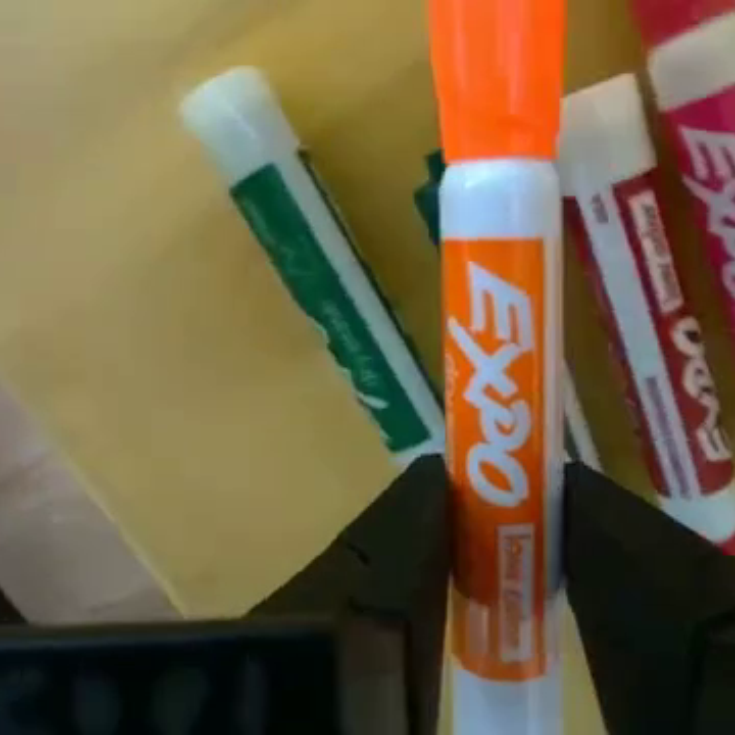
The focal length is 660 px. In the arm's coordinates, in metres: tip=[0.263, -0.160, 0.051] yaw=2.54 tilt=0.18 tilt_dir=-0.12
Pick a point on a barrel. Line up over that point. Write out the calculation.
Barrel: pixel (501, 535)
Going straight down, the gripper lands at: (511, 489)
Gap right in the picture ~ 0.000 m
Gap up in the picture ~ 0.005 m (measured parallel to the ground, though from here the point appears below the landing spot)
Picture right, in the arm's axes = (cos(yaw), sin(yaw)) = (cos(2.54), sin(2.54)) = (-0.824, 0.566)
Picture up, in the arm's axes = (-sin(yaw), cos(yaw)) = (-0.566, -0.824)
Move = gap right * picture right + gap up * picture up = 0.000 * (-0.824, 0.566) + 0.005 * (-0.566, -0.824) = (-0.003, -0.004) m
Target = tip + move = (0.263, -0.160) + (-0.003, -0.004) = (0.260, -0.164) m
Length of the move = sqrt((-0.003)**2 + (-0.004)**2) = 0.005 m
Already lined up (within 0.02 m)? 0.005 < 0.02, so yes
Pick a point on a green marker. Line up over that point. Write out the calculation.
Green marker: pixel (313, 288)
Going straight down, the gripper lands at: (511, 489)
Gap right in the picture ~ -0.041 m
Gap up in the picture ~ 0.025 m
Picture right, in the arm's axes = (cos(yaw), sin(yaw)) = (cos(2.54), sin(2.54)) = (-0.824, 0.566)
Picture up, in the arm's axes = (-sin(yaw), cos(yaw)) = (-0.566, -0.824)
Move = gap right * picture right + gap up * picture up = -0.041 * (-0.824, 0.566) + 0.025 * (-0.566, -0.824) = (0.020, -0.044) m
Target = tip + move = (0.263, -0.160) + (0.020, -0.044) = (0.283, -0.204) m
Length of the move = sqrt(0.020**2 + (-0.044)**2) = 0.048 m
Already lined up (within 0.02 m)? 0.048 >= 0.02, so no
